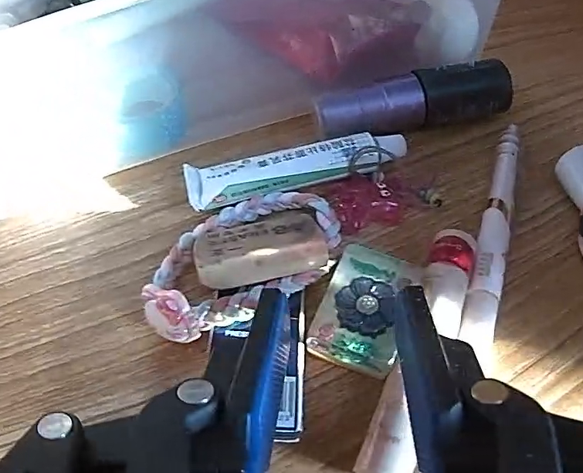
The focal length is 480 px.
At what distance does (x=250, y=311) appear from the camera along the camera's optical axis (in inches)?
5.38

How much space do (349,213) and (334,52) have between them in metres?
0.066

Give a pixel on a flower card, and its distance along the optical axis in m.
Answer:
(360,314), 0.135 m

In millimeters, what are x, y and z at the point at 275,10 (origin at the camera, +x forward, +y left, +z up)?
(150, 7, 77)

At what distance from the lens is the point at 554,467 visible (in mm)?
52

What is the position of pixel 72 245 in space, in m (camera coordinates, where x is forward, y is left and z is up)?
(0.164, 0.082, -0.005)

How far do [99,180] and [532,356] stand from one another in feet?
0.567

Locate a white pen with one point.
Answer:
(499,225)

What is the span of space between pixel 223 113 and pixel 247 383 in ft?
0.415

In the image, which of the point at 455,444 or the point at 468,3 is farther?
the point at 468,3

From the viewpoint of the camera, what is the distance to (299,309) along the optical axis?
0.462 feet

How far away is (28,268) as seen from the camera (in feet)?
0.519

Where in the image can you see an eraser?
[260,256]

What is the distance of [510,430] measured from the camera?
0.061 meters

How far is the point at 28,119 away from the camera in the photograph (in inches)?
5.62

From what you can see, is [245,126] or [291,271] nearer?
[291,271]

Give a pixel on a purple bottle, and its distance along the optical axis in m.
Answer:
[415, 98], 0.181 m

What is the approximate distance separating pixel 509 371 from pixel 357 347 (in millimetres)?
51

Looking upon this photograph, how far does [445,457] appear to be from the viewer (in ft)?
0.208

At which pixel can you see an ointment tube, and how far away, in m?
(291,171), 0.168 m

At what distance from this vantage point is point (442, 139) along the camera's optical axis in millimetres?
195

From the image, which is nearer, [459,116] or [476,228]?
[476,228]
